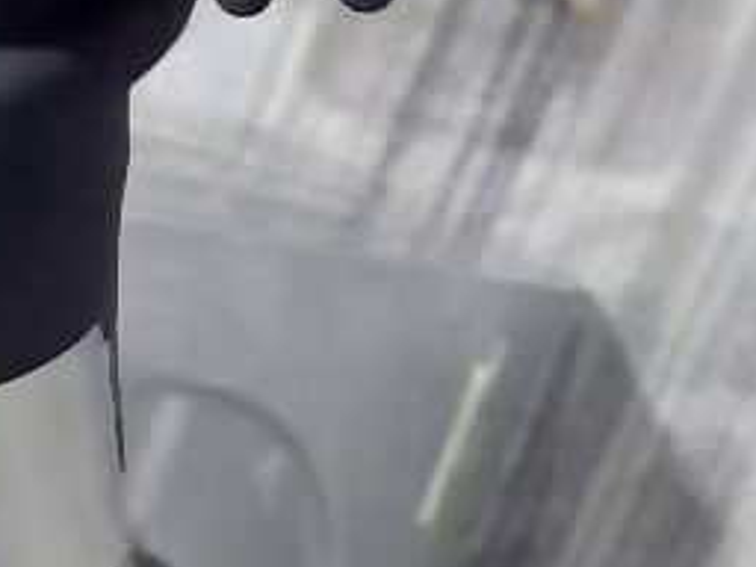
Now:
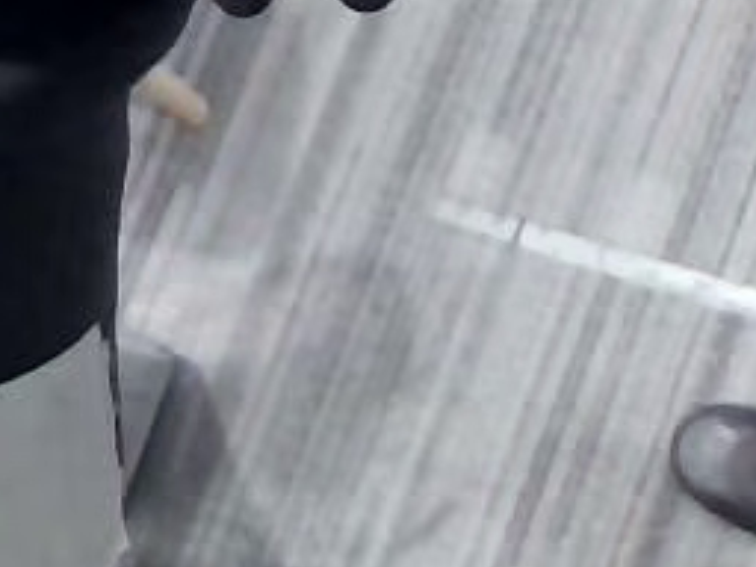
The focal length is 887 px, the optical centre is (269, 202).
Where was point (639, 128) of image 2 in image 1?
out of view
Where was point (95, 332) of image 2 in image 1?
on the gripper
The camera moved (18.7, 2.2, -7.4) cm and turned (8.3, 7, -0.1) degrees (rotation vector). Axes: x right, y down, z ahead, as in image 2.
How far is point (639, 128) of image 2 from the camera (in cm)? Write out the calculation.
Same point in image 1: out of view, so can't triangulate
Depth ≈ 55.2 cm
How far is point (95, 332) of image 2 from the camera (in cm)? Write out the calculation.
Same point in image 1: it moves with the camera, so can't triangulate
Depth ≈ 6.5 cm
